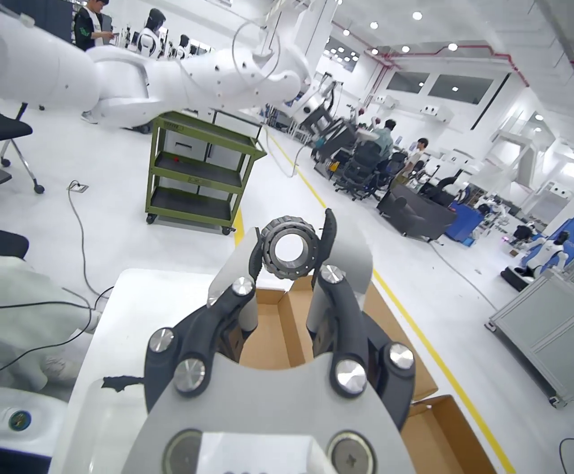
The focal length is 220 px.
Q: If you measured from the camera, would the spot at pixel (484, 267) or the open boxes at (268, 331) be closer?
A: the open boxes at (268, 331)
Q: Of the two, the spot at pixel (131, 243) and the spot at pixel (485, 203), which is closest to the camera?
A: the spot at pixel (131, 243)
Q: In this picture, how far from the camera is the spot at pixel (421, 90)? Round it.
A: 5.7 meters
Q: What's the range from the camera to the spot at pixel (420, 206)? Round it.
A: 3.3 meters
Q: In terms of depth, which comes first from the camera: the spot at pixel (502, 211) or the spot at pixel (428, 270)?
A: the spot at pixel (428, 270)
